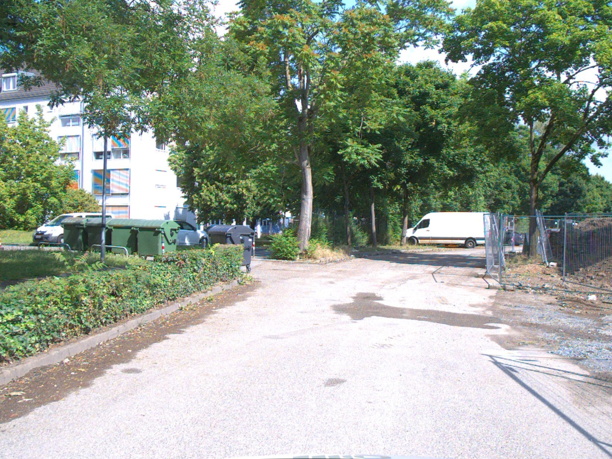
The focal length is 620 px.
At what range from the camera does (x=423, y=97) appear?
3451cm

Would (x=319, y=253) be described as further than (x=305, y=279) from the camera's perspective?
Yes

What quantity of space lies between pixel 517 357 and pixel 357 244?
90.1ft

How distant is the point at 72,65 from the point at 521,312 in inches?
393

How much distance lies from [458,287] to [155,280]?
35.8 feet

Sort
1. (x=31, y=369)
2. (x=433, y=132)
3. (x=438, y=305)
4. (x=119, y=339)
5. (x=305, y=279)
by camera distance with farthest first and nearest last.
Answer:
(x=433, y=132) > (x=305, y=279) > (x=438, y=305) > (x=119, y=339) > (x=31, y=369)

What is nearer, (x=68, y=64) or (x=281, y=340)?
(x=68, y=64)

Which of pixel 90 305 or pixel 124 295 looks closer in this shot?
pixel 90 305

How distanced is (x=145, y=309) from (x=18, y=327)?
2.88 metres

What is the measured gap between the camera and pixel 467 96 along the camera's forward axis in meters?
26.3

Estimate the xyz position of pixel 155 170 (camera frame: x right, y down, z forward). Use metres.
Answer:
(-13.39, -4.98, 55.12)

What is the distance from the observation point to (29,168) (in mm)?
42083

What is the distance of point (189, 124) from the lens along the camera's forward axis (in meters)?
10.6

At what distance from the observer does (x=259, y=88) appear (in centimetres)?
1439

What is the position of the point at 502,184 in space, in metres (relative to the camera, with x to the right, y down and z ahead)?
(19.44, -4.19, 61.02)

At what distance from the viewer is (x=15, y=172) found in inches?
1638

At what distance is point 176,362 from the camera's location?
7.12 meters

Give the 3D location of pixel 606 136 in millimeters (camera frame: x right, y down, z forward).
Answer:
(11381, -3362, 23307)

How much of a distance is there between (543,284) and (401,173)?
53.5 feet

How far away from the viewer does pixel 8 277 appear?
15.0 m

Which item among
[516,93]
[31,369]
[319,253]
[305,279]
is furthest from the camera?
[319,253]

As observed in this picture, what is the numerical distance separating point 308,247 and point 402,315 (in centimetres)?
1426

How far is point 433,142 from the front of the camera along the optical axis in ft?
122
